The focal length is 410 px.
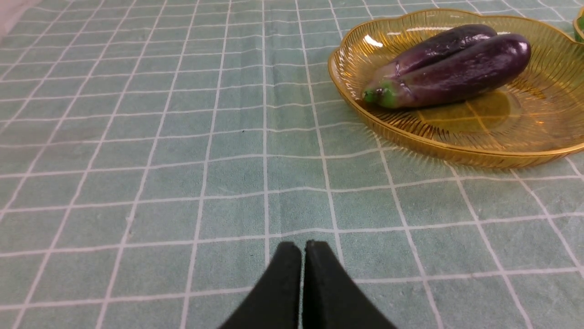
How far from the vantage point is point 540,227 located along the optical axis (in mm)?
276

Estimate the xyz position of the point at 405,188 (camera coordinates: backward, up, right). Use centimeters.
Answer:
(-30.6, -1.4, 8.3)

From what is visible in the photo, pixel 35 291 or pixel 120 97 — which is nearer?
pixel 35 291

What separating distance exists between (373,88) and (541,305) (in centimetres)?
21.1

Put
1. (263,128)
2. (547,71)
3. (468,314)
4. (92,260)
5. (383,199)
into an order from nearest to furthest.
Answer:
(468,314) < (92,260) < (383,199) < (263,128) < (547,71)

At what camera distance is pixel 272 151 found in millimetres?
344

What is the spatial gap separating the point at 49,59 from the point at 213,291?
1.295 feet

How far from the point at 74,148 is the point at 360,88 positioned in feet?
0.875

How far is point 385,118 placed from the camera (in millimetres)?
372

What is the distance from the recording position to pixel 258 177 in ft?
1.054

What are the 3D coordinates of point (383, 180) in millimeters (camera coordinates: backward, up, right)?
(-313, -8, 68)

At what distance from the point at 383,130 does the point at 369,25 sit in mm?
164

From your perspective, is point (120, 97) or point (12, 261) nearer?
point (12, 261)

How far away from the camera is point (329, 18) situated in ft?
1.807

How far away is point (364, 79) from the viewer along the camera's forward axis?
0.423 metres

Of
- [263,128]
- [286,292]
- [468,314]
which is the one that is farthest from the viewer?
[263,128]

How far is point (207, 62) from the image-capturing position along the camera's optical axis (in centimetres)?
47.0

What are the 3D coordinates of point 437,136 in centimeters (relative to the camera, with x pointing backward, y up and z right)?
(-35.3, 2.8, 12.2)

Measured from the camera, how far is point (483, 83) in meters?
0.369

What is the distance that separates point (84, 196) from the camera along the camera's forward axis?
312 millimetres

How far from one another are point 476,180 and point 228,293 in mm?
198

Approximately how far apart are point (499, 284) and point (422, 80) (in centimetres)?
18.6

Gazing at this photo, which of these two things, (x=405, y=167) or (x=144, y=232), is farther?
(x=405, y=167)
